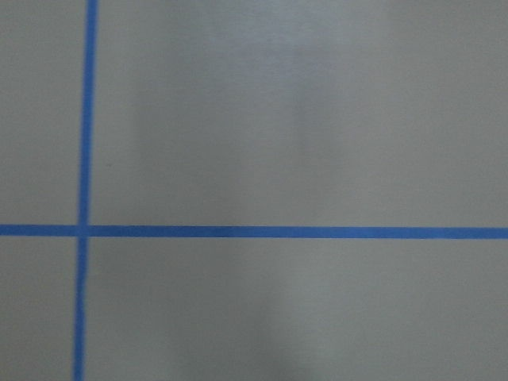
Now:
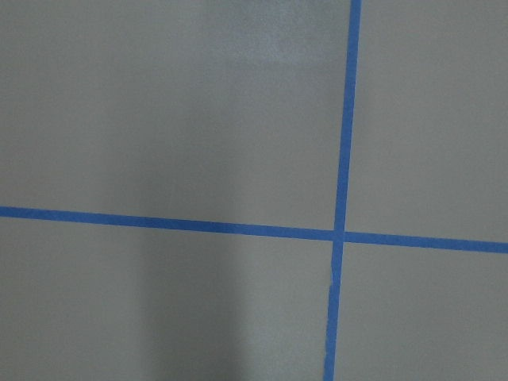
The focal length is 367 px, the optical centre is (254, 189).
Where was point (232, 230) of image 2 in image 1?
[437, 234]
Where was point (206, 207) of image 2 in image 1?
[407, 211]
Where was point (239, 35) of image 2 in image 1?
[431, 18]
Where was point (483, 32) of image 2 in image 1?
out of view
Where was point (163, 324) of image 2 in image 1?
[366, 343]
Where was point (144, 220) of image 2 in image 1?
[338, 230]
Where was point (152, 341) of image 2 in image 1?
[355, 363]
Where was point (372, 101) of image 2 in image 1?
out of view
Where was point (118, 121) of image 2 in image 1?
[302, 122]
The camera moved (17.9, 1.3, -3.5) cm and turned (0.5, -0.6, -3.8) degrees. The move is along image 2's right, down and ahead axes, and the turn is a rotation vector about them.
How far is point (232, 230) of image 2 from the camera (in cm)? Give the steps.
Match in image 1: (437, 234)
Lens distortion: small
Without the rotation = (437, 234) rotated by (-0.5, 0.6, 3.8) degrees = (439, 250)
Parallax in x = 439 - 232 = 207 px
Pixels from centre = 439 - 254 = 185 px
Depth = (focal length * move right - pixels from centre * move ahead) / parallax = (367 * 17.9 - 185 * (-3.5)) / 207 = (6569.3 - (-647.5)) / 207 = 7216.8 / 207 = 34.9 cm
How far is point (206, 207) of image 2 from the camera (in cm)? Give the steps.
Match in image 1: (407, 211)
Lens distortion: small
Without the rotation = (407, 211) rotated by (-0.5, 0.6, 3.8) degrees = (410, 225)
Parallax in x = 410 - 206 = 204 px
Pixels from centre = 410 - 254 = 156 px
Depth = (focal length * move right - pixels from centre * move ahead) / parallax = (367 * 17.9 - 156 * (-3.5)) / 204 = (6569.3 - (-546)) / 204 = 7115.3 / 204 = 34.9 cm
